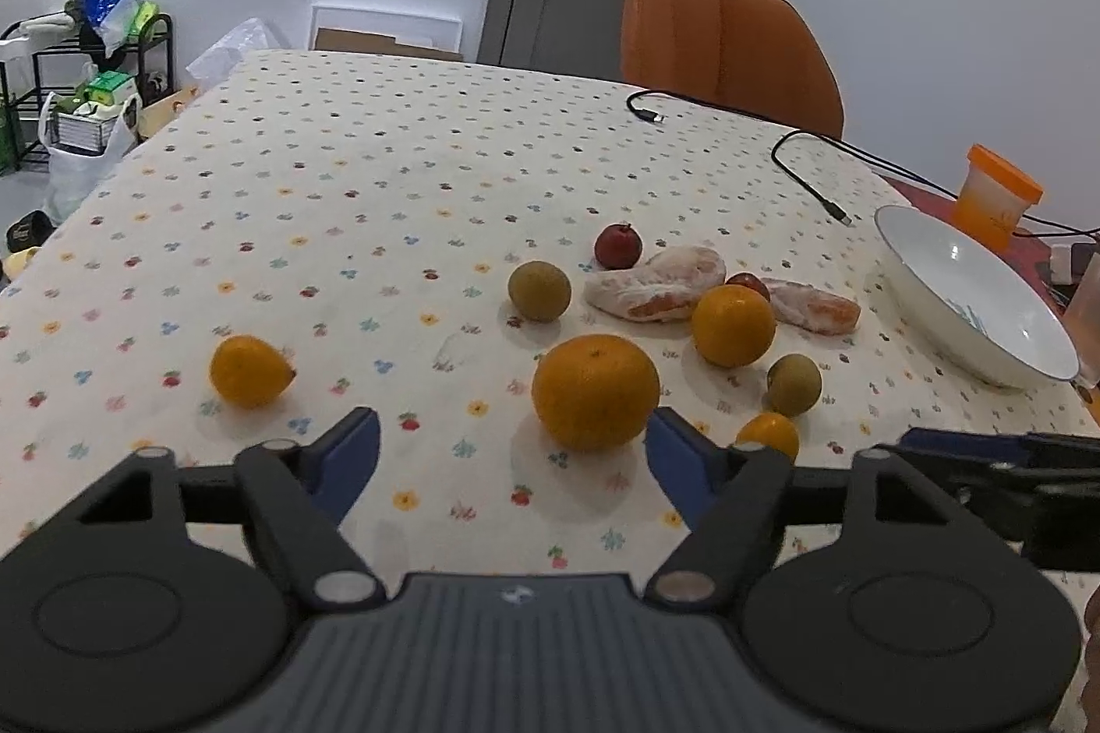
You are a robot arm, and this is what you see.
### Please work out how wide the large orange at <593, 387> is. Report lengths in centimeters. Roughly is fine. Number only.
4

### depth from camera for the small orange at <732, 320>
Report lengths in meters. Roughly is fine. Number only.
0.24

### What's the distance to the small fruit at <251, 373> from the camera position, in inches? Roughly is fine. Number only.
7

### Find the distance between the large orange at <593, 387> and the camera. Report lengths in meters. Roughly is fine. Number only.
0.18

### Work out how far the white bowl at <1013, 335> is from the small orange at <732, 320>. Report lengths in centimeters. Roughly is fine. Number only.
32

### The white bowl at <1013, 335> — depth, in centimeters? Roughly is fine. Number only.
33

